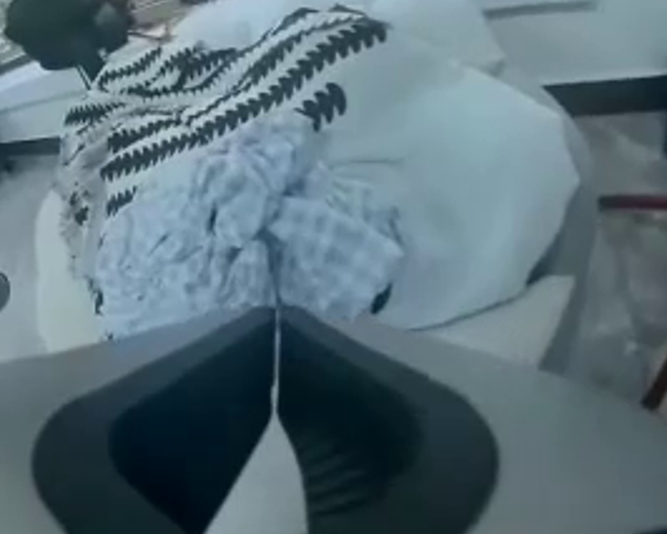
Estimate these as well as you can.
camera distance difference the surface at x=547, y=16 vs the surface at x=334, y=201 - 22.2 centimeters
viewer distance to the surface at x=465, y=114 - 37.4 centimeters
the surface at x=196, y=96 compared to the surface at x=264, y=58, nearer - the surface at x=264, y=58
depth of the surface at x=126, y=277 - 45.1 centimeters
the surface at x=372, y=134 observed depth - 40.3 centimeters
